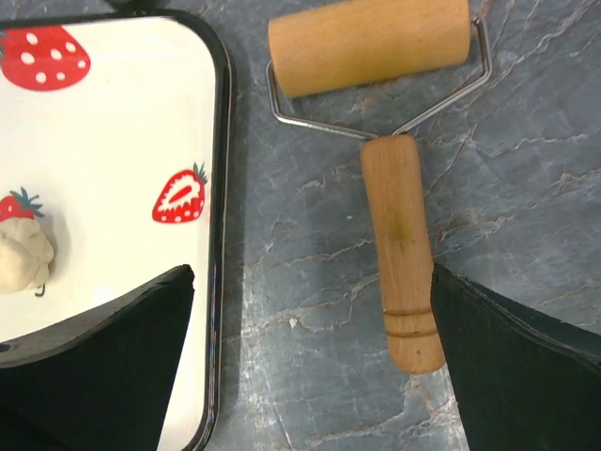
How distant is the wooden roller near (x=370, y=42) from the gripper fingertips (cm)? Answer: About 11.4 cm
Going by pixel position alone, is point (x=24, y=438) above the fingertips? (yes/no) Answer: No
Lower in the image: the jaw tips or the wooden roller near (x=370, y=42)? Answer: The jaw tips
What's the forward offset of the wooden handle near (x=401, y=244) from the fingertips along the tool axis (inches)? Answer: About 1.4 in
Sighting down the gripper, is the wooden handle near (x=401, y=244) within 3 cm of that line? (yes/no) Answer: No
